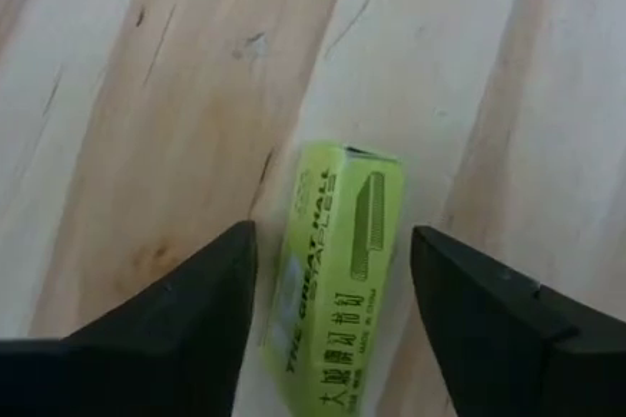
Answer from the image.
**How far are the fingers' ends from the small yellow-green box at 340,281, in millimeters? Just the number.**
25

